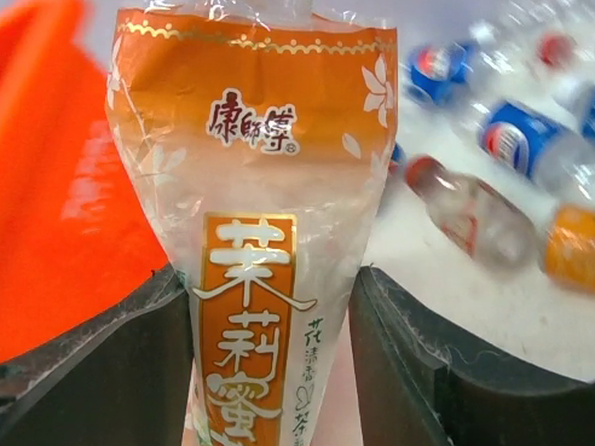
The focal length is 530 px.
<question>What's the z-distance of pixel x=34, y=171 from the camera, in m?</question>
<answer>0.252</answer>
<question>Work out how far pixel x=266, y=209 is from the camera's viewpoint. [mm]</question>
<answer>116</answer>
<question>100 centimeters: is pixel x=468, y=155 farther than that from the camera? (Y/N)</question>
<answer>N</answer>
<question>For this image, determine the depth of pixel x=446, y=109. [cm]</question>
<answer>60.4</answer>
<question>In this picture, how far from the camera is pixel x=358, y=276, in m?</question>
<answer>0.130</answer>
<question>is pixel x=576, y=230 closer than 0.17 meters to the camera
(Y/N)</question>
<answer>N</answer>
